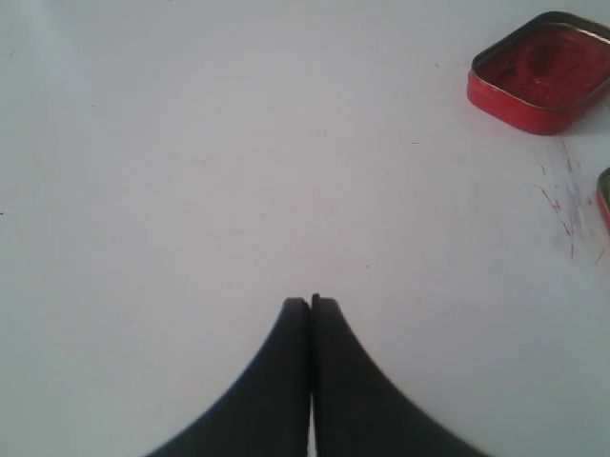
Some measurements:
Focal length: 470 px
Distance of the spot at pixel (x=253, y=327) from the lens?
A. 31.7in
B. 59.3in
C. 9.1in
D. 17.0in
C
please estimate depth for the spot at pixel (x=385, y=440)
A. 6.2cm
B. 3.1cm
A
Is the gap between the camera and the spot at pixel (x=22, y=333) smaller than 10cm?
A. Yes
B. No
B
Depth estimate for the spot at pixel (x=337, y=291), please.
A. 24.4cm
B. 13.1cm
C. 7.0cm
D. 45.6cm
A
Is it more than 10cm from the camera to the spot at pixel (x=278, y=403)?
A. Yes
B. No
B
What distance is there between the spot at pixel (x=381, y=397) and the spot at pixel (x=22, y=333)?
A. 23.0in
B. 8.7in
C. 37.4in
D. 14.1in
B
